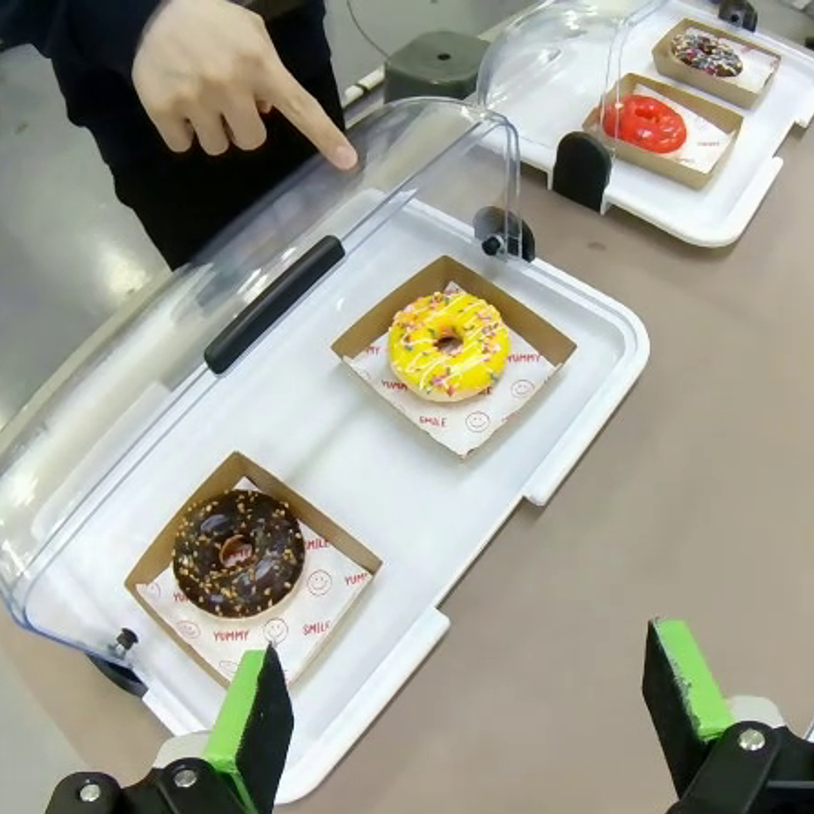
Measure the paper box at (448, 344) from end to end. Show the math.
Physical span ≈ 13.9 cm
Endpoints: (391, 294), (521, 408)
Apparent span = √((521 − 391)² + (408 − 294)²) = 173 px
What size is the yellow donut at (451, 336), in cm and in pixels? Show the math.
Physical span ≈ 9.1 cm
Endpoints: (389, 345), (510, 345)
Apparent span = 510 − 389 = 121 px
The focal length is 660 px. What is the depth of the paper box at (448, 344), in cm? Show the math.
Depth = focal length × physical span / apparent span = 660 × 13.9 / 173 = 53.0 cm
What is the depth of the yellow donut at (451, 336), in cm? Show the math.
Depth = focal length × physical span / apparent span = 660 × 9.1 / 121 = 49.6 cm
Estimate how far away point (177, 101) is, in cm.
32.3
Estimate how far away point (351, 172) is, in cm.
37.8
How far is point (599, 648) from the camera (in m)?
0.424
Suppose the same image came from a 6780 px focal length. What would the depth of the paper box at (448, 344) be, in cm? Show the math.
Depth = focal length × physical span / apparent span = 6780 × 13.9 / 173 = 544.8 cm
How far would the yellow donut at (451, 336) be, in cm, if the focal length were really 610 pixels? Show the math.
Depth = focal length × physical span / apparent span = 610 × 9.1 / 121 = 45.9 cm
